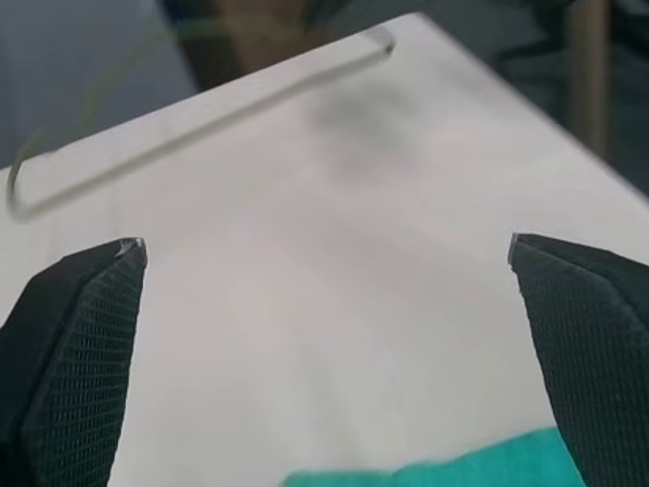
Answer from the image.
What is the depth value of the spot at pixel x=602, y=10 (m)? 0.704 m
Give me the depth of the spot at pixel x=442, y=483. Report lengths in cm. 22.4 cm
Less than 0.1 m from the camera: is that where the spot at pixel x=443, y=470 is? No
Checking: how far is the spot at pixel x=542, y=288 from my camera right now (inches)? 3.8 in
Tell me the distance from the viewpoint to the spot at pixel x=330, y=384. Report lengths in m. 0.291 m
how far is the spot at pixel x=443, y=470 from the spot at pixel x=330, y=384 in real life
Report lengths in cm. 7.5 cm
